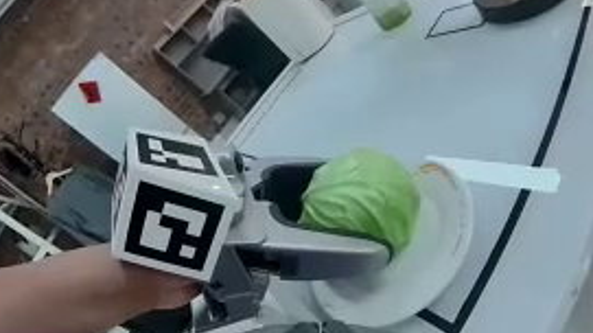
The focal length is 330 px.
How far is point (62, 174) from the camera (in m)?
2.025
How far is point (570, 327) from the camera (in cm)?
14.5
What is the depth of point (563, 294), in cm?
15.0
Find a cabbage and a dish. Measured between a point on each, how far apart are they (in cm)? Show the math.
Cabbage: at (366, 200), depth ≈ 22.8 cm
Dish: at (443, 244), depth ≈ 21.9 cm
Offset in the image plane ≈ 6.1 cm
Depth offset = 22.8 − 21.9 = 0.9 cm
Distance = √(offset in the image plane² + depth offset²) = √(6.1² + 0.9²) = 6.2 cm
